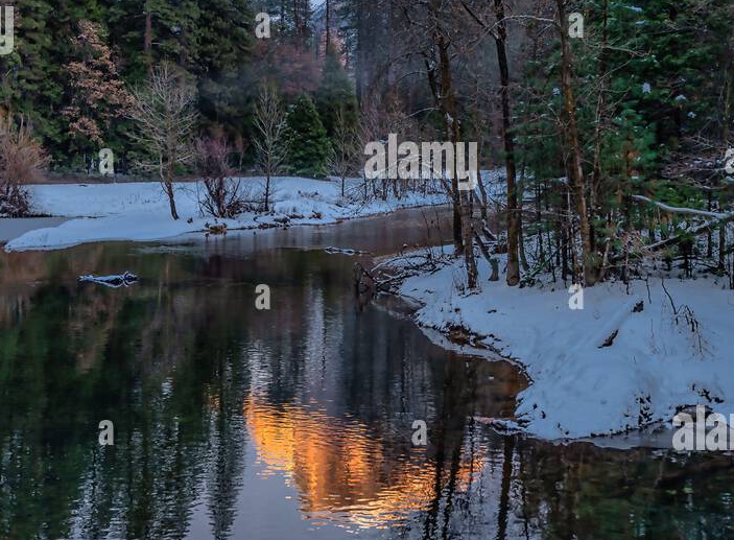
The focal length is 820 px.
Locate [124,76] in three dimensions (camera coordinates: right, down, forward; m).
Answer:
(-16.45, -13.23, 56.39)

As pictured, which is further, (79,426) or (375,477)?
(79,426)

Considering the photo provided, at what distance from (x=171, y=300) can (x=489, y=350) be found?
32.8 ft

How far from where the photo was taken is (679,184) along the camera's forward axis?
16448mm

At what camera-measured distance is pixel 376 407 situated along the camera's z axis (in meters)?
13.5

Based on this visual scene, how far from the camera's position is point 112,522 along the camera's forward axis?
920 cm

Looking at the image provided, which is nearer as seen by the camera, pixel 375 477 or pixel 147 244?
pixel 375 477

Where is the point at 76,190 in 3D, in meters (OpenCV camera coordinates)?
(-16.27, -4.55, 47.22)

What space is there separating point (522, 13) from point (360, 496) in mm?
14282

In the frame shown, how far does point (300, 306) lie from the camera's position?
22.1m

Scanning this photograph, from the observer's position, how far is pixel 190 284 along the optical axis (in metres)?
25.9

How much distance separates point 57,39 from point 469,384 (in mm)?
48293

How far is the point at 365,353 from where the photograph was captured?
1692 centimetres

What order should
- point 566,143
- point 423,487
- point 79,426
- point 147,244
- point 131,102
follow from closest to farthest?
point 423,487, point 79,426, point 566,143, point 147,244, point 131,102

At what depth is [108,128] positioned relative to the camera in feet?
182

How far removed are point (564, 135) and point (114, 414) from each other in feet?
34.7

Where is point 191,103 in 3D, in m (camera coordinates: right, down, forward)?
(-11.88, -11.36, 56.13)

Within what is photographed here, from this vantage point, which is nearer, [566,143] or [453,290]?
[566,143]

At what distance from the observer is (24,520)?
363 inches

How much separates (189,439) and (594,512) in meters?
5.77

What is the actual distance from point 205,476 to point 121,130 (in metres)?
47.7

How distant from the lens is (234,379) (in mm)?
15242

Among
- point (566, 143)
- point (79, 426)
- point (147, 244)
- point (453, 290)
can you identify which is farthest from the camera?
point (147, 244)
